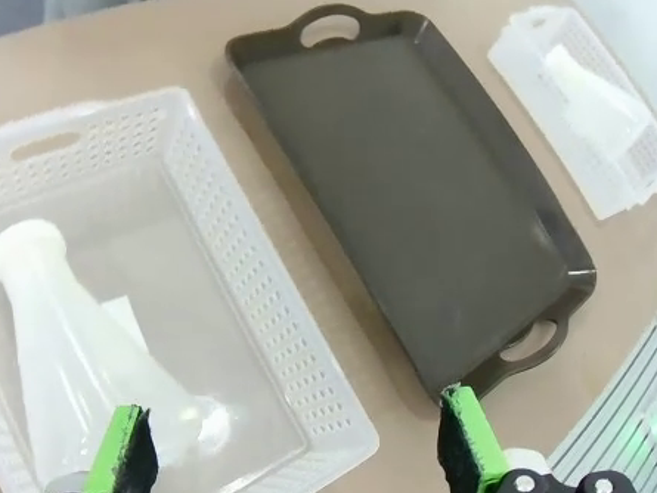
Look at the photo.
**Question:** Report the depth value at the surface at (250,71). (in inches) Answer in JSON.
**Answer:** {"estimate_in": 19.3}

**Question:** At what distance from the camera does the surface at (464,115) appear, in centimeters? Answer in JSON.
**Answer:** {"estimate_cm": 59.2}

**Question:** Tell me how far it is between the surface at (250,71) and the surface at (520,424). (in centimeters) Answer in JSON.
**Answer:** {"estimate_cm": 42.2}

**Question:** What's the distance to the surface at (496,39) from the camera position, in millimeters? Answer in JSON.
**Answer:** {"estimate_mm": 707}

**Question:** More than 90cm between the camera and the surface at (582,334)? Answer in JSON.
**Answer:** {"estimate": false}

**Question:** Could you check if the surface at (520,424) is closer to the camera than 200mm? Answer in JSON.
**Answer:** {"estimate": false}

